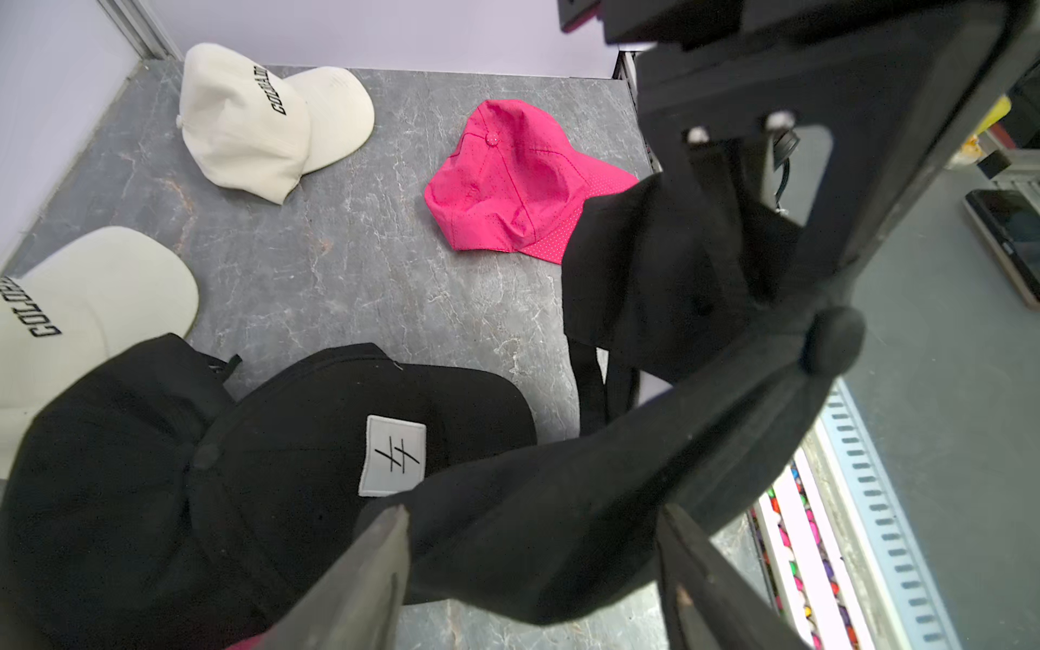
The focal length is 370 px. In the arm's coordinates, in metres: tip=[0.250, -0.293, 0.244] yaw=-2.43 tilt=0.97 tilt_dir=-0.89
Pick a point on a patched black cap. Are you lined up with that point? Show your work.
Patched black cap: pixel (337, 438)
Where the gripper would land if lowered vertically: (512, 532)
Error right in the image ≈ -0.116 m
Error up in the image ≈ 0.050 m
Image right, in the arm's axes = (cos(yaw), sin(yaw)) = (cos(-2.43), sin(-2.43)) = (-0.757, -0.653)
Image up, in the arm's axes = (-sin(yaw), cos(yaw)) = (0.653, -0.757)
Move = error right × image right + error up × image up = -0.116 × (-0.757, -0.653) + 0.050 × (0.653, -0.757) = (0.120, 0.038) m
Goal = tip + move = (0.250, -0.293) + (0.120, 0.038) = (0.370, -0.255) m
Distance to move = √(0.120² + 0.038²) = 0.126 m
Lined up (within 0.02 m)? 0.126 ≥ 0.02, so no
